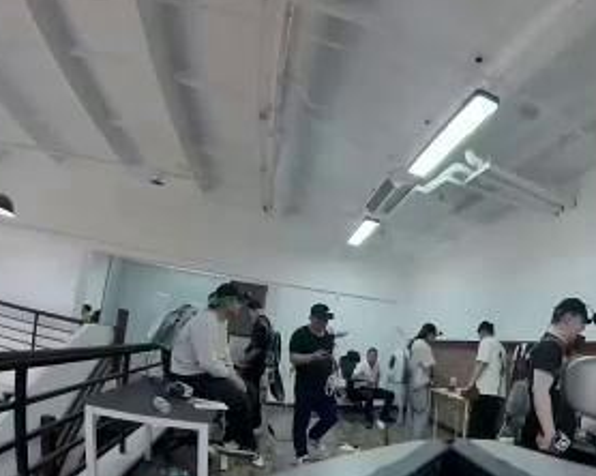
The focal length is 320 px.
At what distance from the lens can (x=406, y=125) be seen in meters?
3.10

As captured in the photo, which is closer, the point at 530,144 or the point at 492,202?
the point at 530,144

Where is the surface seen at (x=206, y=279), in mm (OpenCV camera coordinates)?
(-1648, 718, 6198)

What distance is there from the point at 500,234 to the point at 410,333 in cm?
282.9

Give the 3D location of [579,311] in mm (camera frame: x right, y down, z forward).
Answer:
(1532, 390, 1294)

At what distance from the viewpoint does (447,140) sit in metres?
2.28

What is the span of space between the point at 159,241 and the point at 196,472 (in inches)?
168.48

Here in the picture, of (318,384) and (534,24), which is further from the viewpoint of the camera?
(318,384)

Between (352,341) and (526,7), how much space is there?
18.039 feet

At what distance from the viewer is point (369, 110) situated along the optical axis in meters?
3.11

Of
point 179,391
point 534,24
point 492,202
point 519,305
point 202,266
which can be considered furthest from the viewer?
point 202,266

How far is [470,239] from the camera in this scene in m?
4.18

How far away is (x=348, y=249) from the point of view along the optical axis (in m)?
6.18

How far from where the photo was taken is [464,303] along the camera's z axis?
3961mm

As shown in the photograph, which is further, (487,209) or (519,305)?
(487,209)

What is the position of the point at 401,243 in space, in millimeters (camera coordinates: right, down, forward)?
(1931, 75, 6008)

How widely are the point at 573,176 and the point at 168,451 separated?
192.43 inches

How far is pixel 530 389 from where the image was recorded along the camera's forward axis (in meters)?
1.28

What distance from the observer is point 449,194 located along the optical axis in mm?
3249

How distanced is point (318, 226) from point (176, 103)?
3.25 m

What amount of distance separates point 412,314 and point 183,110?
473.2cm

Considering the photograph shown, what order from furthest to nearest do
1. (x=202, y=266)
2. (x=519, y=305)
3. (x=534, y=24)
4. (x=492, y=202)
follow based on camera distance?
(x=202, y=266)
(x=492, y=202)
(x=519, y=305)
(x=534, y=24)

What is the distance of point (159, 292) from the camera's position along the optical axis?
6.16 metres
